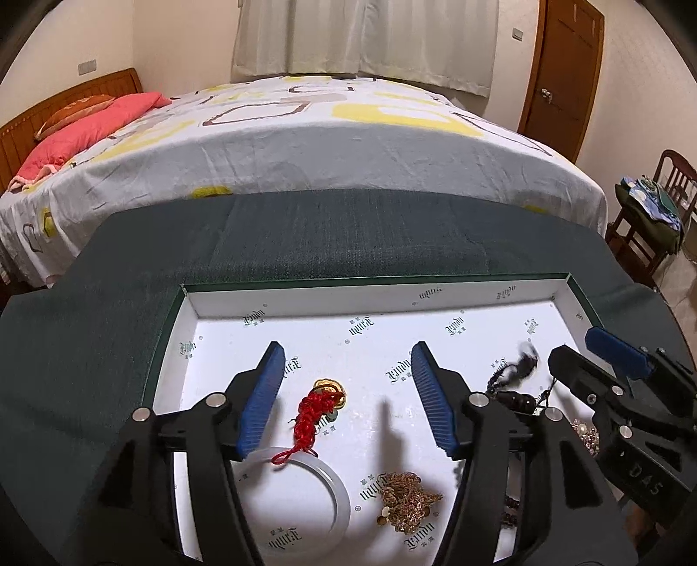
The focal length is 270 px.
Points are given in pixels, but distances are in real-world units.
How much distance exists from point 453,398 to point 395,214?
276 mm

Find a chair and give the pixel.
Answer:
(659, 236)

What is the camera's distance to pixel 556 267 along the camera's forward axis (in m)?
0.264

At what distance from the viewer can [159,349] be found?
0.130 meters

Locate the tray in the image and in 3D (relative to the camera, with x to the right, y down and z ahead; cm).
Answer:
(304, 300), at (-3.0, 1.3, 18.0)

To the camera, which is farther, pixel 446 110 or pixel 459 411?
pixel 446 110

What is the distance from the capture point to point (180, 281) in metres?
0.212

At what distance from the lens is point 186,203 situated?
0.343 meters

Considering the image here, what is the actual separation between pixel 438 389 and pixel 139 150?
556 mm

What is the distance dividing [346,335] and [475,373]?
94 millimetres

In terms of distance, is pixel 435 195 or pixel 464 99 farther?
pixel 464 99

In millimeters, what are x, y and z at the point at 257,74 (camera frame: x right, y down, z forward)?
(-561, -1275, 1216)

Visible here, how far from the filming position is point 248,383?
0.085m

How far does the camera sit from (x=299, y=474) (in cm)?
11.6

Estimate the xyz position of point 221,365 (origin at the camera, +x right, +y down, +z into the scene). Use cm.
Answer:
(-8.4, 5.6, 15.9)

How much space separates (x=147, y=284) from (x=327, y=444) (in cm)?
21.7

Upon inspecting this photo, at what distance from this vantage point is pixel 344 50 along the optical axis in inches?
44.45

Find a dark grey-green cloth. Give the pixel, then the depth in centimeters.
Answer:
[348,235], 28.9 centimeters

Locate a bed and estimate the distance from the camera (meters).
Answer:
(304, 130), 0.340 meters

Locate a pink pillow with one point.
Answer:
(87, 130)

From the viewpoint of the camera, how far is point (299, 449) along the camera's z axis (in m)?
0.117

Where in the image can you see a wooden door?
[562,70]

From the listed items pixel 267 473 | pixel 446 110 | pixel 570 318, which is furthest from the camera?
pixel 446 110
